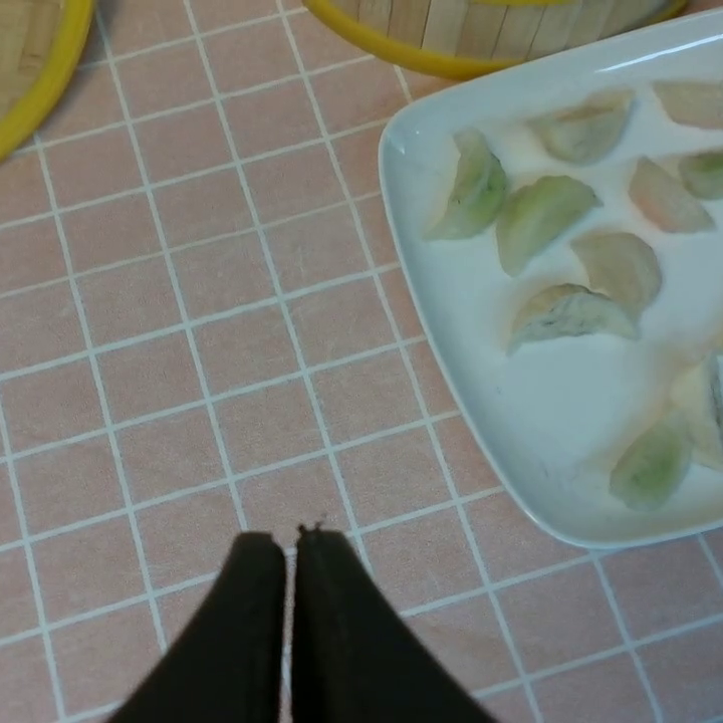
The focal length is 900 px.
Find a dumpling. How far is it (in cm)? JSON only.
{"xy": [552, 202], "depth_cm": 42.5}
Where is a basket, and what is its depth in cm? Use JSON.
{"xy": [454, 38], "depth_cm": 44.6}
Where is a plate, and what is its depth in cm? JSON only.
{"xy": [561, 403], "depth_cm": 41.0}
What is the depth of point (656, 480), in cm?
38.8
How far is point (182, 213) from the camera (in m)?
0.451
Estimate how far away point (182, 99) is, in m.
0.471
